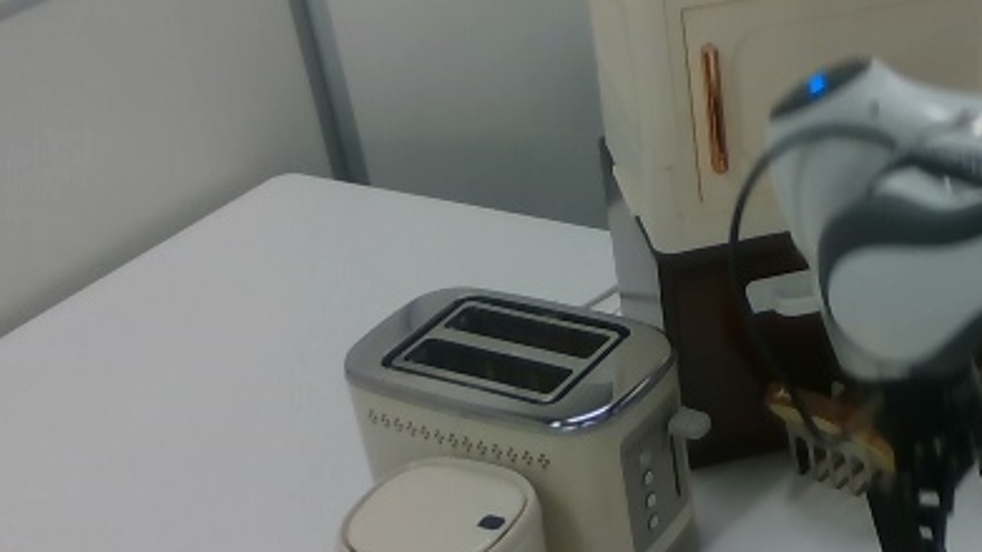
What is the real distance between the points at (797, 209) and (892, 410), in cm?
14.7
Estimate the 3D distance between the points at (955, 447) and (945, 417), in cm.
5.0
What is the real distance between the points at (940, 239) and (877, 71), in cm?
15.7
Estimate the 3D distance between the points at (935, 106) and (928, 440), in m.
0.219
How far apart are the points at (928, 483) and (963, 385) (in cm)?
6.9
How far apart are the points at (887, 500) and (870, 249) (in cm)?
23.6
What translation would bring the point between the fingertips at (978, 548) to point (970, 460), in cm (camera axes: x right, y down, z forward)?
-1.0, -6.2, -3.2
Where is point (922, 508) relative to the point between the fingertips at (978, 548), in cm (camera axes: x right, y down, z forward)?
-4.5, -3.2, -5.4
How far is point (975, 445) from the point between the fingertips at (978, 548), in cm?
8.2
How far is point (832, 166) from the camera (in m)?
0.862
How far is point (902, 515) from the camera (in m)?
0.950
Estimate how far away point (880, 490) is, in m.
0.954
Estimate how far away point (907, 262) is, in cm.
75.7
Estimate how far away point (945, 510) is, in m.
0.974
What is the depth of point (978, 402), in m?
0.960
